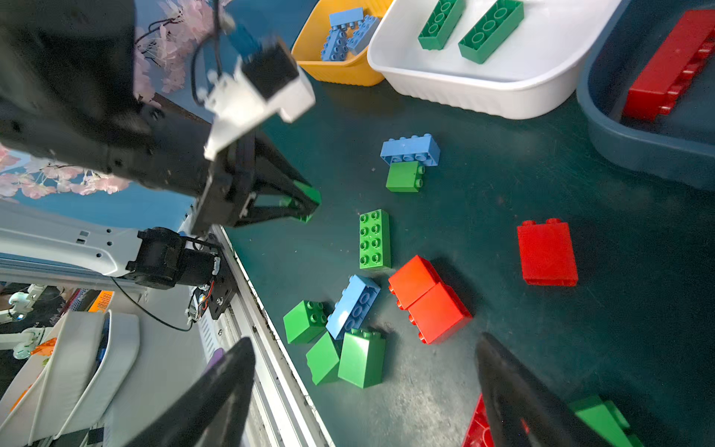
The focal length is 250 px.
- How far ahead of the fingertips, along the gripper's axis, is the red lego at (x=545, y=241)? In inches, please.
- About 3.6 inches
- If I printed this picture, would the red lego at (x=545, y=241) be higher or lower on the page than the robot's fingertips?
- Higher
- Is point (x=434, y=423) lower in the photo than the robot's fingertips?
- Yes
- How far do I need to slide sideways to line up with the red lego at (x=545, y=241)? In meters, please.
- 0.139 meters to the right
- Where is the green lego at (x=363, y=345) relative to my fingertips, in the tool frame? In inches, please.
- 0.3 inches to the right; 5.3 inches down; 3.8 inches forward
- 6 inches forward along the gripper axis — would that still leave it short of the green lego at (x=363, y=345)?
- No
